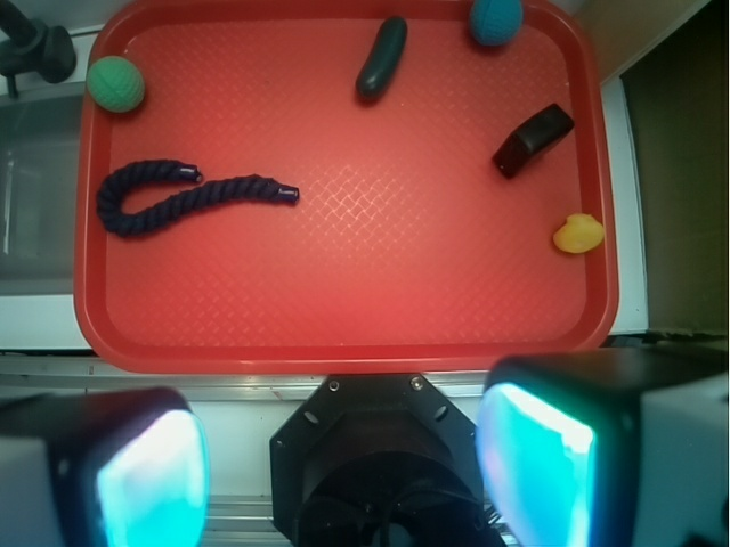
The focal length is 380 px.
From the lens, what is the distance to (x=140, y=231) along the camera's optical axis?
0.276 meters

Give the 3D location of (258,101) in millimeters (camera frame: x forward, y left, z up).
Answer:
(295, 70, 141)

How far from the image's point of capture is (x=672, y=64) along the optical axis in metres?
0.254

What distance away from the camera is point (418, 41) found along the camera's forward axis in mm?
303

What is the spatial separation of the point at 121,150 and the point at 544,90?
35.0 cm

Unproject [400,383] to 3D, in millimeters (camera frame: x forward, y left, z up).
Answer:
(269, -39, -75)

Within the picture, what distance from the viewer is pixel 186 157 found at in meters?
0.289

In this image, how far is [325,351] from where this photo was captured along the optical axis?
27.8cm

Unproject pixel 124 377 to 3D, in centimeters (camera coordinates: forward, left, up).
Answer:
(28.1, 17.0, -7.6)

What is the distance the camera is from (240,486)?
0.278 metres

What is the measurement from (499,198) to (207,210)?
0.753 ft

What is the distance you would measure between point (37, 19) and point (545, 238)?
0.432m

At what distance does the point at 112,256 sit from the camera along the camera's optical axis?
0.927 ft

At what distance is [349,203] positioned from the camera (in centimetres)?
29.2

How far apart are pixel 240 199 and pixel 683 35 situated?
35.6 cm

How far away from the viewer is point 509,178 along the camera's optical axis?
0.296 m

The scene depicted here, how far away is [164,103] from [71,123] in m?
0.081

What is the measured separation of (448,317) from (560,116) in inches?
6.42
